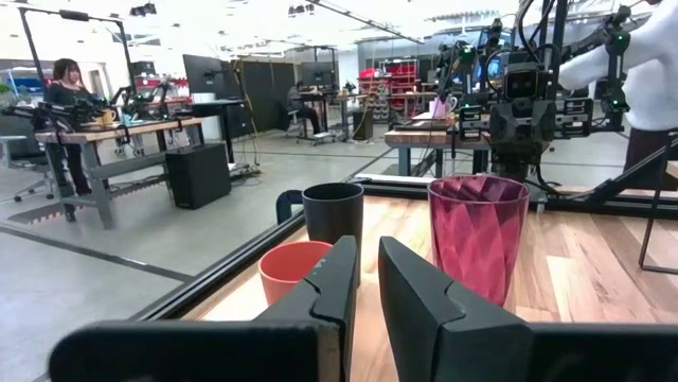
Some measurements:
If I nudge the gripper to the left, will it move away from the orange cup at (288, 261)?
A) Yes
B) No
B
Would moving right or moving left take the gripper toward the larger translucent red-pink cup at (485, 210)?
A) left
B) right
B
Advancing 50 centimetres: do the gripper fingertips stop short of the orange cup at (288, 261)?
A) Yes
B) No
B
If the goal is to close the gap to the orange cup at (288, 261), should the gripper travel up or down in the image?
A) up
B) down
B
